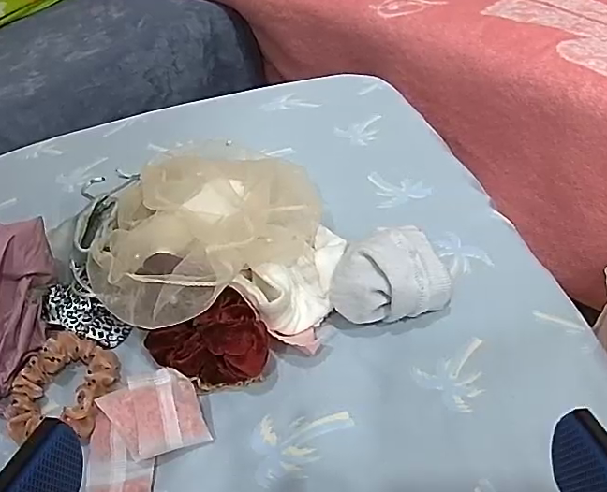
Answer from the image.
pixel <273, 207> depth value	34.6 centimeters
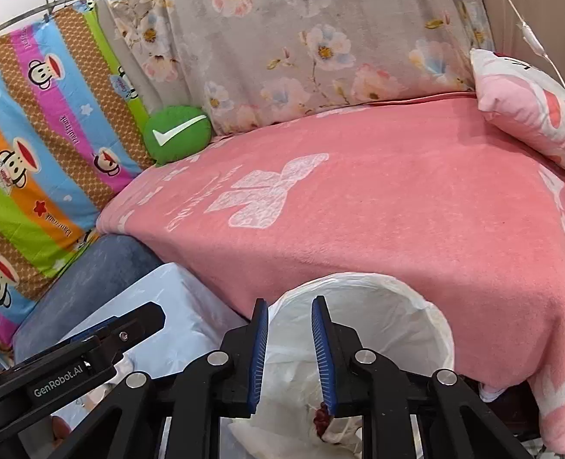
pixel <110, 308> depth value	50.4 centimeters
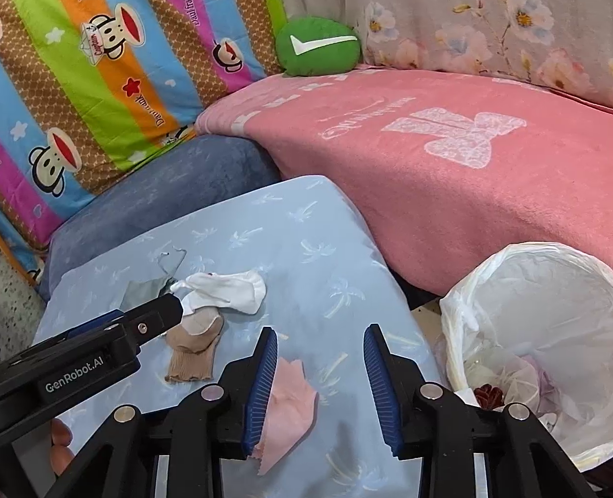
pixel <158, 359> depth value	29.6 centimeters
